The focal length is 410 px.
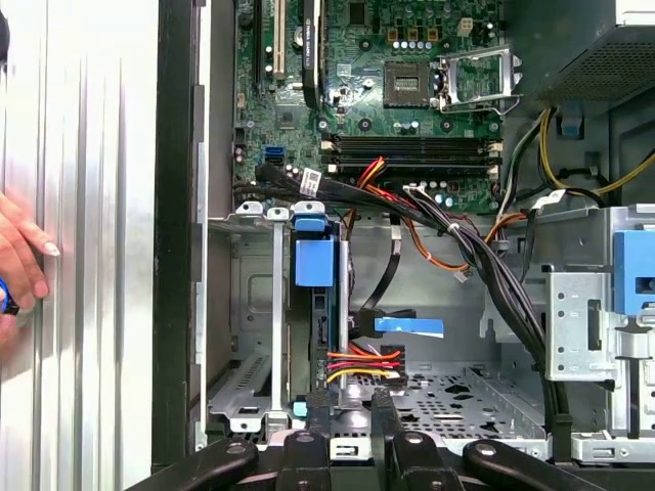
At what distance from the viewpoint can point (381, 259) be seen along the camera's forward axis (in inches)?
15.24

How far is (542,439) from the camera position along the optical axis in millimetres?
221

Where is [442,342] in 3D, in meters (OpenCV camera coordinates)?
(0.111, 0.088, 0.385)

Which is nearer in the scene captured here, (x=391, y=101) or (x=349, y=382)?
(x=349, y=382)

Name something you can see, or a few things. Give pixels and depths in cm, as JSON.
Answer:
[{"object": "desk", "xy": [101, 205], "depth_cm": 38.9}]

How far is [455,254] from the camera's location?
0.38 meters

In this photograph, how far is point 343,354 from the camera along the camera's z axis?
0.23 metres

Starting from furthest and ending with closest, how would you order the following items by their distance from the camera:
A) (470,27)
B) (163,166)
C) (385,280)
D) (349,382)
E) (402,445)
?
(470,27), (385,280), (349,382), (163,166), (402,445)

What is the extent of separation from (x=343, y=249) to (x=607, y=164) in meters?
0.30

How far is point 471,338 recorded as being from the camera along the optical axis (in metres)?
0.39

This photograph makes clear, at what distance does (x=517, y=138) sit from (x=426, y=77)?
0.339 ft

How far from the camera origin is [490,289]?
271 millimetres

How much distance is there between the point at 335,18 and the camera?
37.4cm

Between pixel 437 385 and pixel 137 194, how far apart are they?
326 mm

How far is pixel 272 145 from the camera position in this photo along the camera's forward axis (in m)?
0.37

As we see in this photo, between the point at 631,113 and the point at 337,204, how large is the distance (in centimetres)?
27.5

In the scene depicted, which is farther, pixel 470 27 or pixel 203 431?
pixel 470 27

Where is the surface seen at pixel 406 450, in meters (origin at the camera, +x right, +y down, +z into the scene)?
(0.021, 0.052, 0.104)
